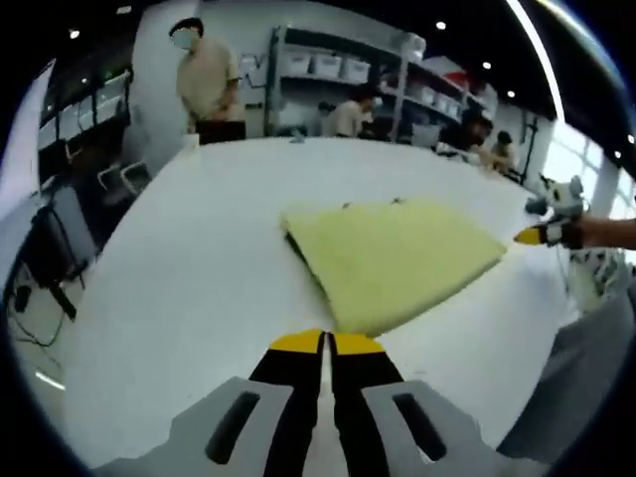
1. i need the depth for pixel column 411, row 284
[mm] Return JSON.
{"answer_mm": 214}
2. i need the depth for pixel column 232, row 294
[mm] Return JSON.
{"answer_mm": 186}
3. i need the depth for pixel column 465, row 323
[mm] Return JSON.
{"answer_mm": 179}
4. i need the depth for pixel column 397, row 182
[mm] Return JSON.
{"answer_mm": 471}
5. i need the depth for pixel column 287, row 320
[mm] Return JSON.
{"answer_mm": 175}
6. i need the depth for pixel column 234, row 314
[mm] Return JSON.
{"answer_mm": 170}
